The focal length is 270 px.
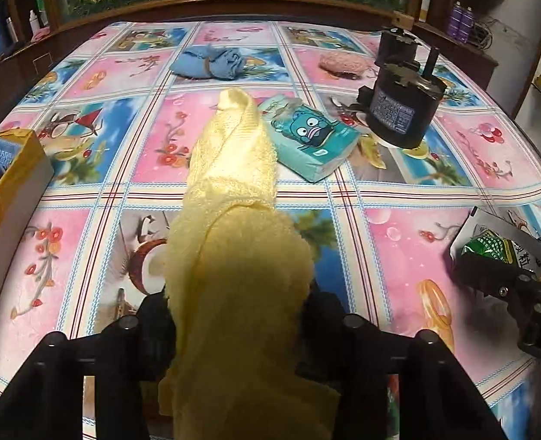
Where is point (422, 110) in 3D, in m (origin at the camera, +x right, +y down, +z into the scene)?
(0.121, -0.081, 0.171)

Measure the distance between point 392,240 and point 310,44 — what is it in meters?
0.346

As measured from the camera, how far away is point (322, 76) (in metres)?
0.271

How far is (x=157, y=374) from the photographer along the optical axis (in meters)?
0.066

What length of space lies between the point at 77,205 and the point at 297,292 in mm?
151

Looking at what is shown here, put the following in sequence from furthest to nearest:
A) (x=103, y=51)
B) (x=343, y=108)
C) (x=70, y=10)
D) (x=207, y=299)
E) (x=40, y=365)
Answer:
(x=70, y=10), (x=103, y=51), (x=343, y=108), (x=207, y=299), (x=40, y=365)

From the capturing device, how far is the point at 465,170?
0.198 metres

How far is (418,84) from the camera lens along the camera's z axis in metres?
0.161

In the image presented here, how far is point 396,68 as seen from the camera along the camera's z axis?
0.174m

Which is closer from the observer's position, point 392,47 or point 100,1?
point 392,47

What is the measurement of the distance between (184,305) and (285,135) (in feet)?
0.407

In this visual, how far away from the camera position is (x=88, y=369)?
0.060 metres

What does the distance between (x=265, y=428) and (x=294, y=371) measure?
0.082 ft

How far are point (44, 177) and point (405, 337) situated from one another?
237 mm

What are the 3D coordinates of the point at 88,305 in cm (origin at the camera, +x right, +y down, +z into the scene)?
(-9.2, 4.6, 10.9)

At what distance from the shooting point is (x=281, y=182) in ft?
0.546

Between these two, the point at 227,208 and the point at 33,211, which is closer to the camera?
the point at 227,208

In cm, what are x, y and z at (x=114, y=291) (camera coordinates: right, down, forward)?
(-7.8, 3.8, 11.6)

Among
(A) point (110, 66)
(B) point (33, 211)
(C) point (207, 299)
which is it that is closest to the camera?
(C) point (207, 299)

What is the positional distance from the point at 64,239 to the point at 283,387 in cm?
14.8

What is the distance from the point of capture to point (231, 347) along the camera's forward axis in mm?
82

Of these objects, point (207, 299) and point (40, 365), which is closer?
point (40, 365)

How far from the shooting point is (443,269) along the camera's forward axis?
0.139m
